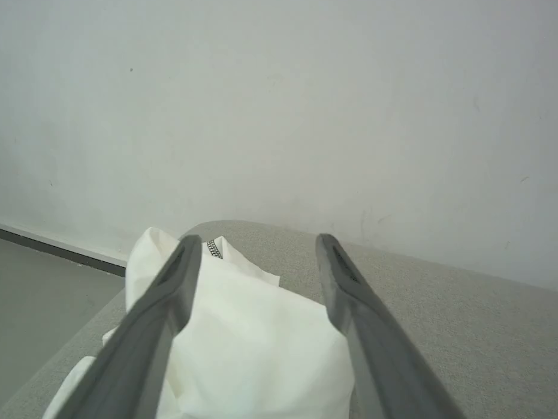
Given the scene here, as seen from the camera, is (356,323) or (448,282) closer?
(356,323)

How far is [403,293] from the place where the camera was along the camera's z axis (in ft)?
1.144

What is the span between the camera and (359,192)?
589 millimetres

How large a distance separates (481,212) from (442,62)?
27.8 cm

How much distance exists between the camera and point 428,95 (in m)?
0.481

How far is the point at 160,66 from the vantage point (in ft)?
1.867

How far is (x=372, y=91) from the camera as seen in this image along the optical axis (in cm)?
49.8

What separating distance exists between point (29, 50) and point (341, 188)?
0.766m

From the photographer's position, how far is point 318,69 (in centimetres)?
50.3

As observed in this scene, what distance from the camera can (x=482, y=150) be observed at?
49.9cm

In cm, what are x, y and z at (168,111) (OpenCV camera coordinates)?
(-23.3, -20.6, 60.9)

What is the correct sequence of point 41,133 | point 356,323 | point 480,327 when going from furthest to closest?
point 41,133
point 480,327
point 356,323

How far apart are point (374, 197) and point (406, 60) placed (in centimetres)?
24.7

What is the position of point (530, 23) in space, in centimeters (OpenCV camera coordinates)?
(35.8, -26.5, 40.4)

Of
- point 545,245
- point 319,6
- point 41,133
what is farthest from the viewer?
point 41,133

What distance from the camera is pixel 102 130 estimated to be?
0.673 m

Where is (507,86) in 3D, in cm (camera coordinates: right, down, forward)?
(35.1, -18.9, 44.7)

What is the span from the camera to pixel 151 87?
594 millimetres

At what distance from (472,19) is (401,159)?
9.12 inches

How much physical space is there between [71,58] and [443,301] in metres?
0.821

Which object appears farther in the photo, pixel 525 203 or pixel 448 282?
pixel 525 203

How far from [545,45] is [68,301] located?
1.147 meters

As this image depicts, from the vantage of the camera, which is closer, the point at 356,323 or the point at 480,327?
the point at 356,323
